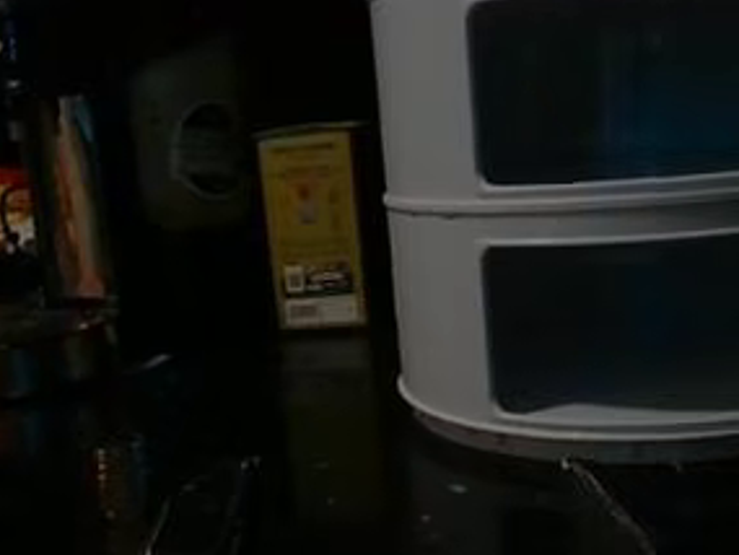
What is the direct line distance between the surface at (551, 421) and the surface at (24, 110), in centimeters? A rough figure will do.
42 centimeters.

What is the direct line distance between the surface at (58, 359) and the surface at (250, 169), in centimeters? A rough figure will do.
19 centimeters.

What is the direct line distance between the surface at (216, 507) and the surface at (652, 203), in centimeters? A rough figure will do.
35 centimeters.

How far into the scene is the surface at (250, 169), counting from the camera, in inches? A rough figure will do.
29 inches.

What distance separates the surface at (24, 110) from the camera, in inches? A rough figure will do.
27 inches.

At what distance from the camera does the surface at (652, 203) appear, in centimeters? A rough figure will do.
41 centimeters.

